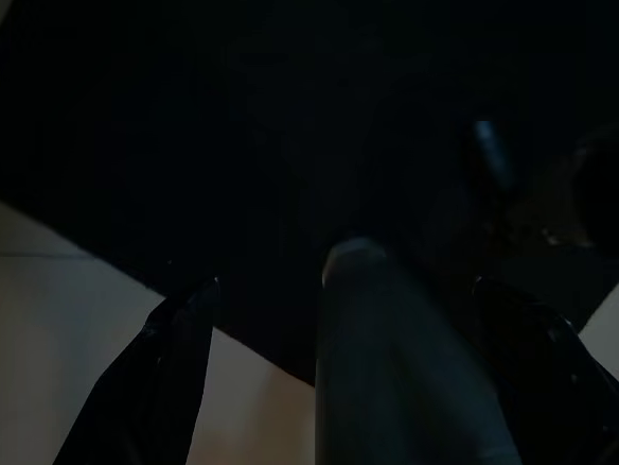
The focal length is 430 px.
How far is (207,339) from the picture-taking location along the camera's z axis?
105mm

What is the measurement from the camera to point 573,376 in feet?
0.24

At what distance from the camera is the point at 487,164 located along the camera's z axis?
0.56m

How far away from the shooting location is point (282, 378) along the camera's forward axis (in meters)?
0.63

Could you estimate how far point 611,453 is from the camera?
0.07 m

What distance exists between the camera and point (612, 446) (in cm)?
6.5

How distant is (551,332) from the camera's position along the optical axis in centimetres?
8.1

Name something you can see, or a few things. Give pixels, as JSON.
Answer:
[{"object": "dark bottle-like cylinder", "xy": [399, 389]}]
